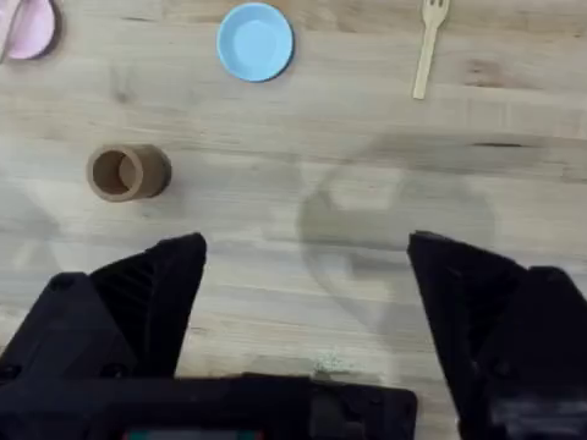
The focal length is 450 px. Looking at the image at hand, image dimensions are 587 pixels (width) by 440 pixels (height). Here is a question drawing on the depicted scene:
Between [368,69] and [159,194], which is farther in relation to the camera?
[159,194]

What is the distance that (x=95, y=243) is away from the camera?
0.512m

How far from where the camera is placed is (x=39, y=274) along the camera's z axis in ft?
1.713

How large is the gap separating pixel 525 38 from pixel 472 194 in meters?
0.166

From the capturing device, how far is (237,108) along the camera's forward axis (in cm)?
48.0

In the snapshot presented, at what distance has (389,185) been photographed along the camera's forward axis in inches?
18.70

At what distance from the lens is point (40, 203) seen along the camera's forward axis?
0.512m

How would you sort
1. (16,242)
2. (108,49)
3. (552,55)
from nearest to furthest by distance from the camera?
(552,55) → (108,49) → (16,242)

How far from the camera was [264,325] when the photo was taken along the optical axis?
1.659 ft

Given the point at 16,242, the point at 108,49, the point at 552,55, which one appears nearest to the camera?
the point at 552,55

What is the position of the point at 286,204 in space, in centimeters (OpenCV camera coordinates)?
(-0.7, -1.7, 48.7)

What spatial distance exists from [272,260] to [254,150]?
0.122 m

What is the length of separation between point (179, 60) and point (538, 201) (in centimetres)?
40.9

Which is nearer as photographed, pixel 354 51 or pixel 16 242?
pixel 354 51

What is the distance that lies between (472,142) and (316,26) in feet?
0.668

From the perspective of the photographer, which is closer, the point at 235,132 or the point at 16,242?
the point at 235,132

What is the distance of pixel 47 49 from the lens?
1.611 feet

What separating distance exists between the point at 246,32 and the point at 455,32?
8.48 inches

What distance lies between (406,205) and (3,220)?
45.5 centimetres

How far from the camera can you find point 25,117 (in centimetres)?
50.3

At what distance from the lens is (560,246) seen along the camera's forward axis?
46.6 centimetres

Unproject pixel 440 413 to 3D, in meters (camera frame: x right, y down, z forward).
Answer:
(0.165, 0.217, 0.499)

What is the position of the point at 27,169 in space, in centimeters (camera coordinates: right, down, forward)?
(-29.9, -5.7, 50.9)
